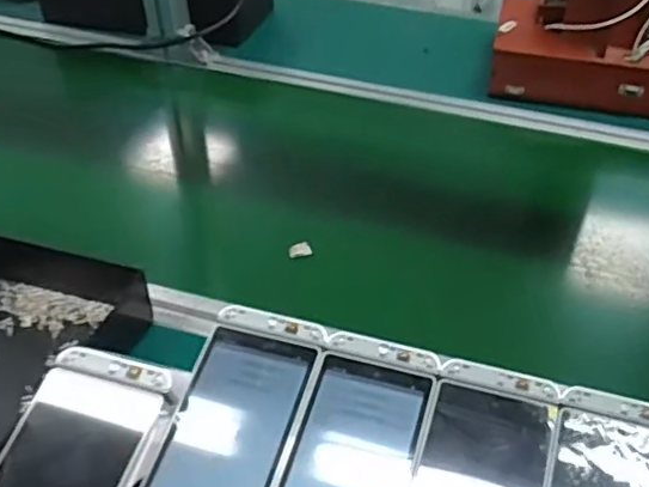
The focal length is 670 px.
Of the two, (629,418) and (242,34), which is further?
(242,34)

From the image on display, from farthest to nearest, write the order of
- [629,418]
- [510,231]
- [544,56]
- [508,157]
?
[510,231], [508,157], [544,56], [629,418]

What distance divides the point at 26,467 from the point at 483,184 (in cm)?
70.6

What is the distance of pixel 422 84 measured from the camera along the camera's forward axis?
97.7 cm

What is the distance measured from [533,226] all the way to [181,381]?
26.70 inches

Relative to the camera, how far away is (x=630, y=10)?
0.79 meters

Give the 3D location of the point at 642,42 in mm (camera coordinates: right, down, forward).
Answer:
(382, -240, 780)

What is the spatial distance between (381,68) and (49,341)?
630mm

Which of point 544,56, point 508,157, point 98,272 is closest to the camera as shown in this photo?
point 98,272

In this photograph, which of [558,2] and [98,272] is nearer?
[98,272]

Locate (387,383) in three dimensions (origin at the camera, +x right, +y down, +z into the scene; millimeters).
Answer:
(44, 93, 442)

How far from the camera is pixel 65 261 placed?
1.918ft

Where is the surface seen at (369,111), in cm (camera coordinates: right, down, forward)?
(6.8, -18.2, 95.1)

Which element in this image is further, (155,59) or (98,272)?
(155,59)

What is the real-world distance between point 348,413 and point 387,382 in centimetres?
3.3

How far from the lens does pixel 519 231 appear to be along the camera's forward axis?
0.99 m

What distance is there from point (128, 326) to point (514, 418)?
32.1 cm

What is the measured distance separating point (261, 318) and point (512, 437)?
18.9 cm

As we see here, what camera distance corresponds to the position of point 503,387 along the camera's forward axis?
426 mm

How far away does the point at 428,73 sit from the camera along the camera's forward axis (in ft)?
3.17

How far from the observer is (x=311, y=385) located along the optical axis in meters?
0.45

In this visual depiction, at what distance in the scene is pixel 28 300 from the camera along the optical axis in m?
0.58

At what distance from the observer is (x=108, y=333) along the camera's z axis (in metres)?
0.56
